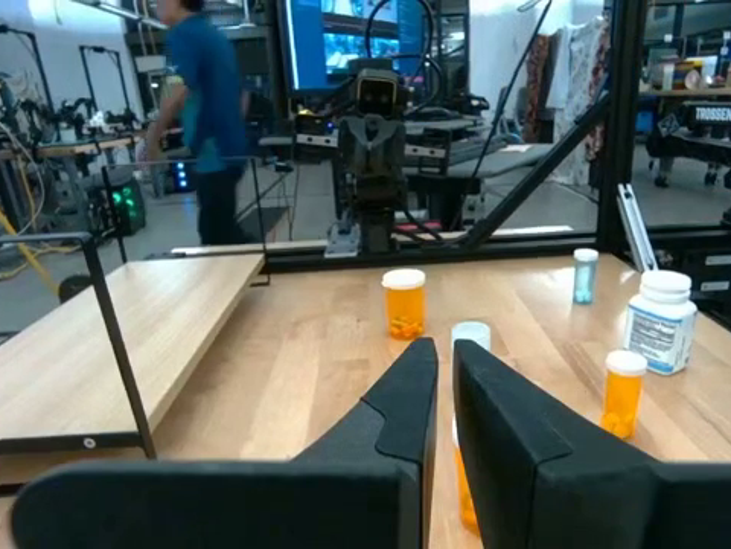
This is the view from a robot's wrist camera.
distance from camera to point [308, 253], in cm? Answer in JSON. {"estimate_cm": 79.9}
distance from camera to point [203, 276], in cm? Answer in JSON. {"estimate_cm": 63.2}
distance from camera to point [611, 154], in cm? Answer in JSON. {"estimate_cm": 69.7}
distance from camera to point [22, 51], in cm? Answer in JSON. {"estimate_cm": 448.5}
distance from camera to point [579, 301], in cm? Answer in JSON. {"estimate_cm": 57.5}
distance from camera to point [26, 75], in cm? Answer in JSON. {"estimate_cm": 441.3}
